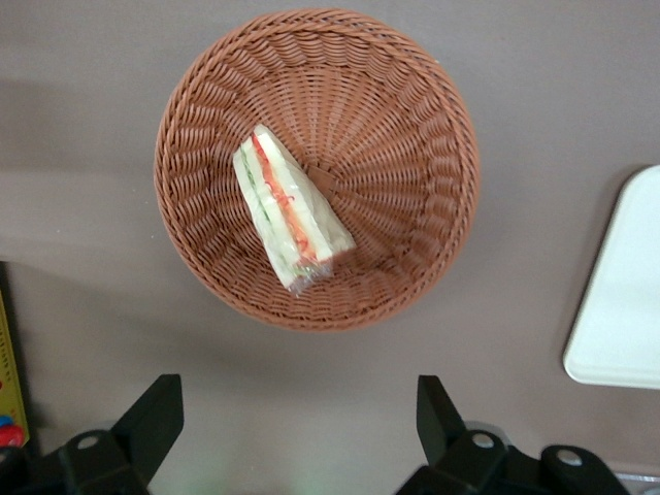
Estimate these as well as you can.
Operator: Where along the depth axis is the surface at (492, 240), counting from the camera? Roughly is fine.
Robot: About 434 millimetres.
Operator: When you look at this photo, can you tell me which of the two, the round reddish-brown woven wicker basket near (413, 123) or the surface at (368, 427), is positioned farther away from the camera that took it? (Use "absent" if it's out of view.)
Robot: The surface at (368, 427).
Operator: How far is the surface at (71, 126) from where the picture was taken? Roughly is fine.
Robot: About 398 millimetres.
